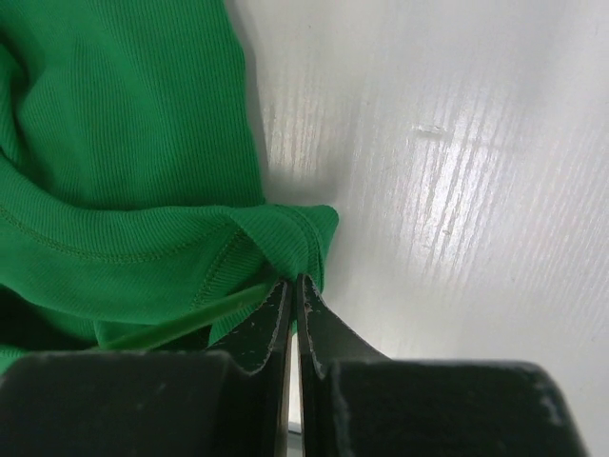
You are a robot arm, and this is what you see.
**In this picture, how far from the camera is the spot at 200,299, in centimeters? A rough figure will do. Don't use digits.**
sixteen centimetres

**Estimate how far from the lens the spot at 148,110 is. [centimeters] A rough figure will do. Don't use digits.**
fifteen centimetres

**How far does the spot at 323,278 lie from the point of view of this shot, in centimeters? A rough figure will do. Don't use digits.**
sixteen centimetres

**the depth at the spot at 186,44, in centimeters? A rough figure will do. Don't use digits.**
fifteen centimetres

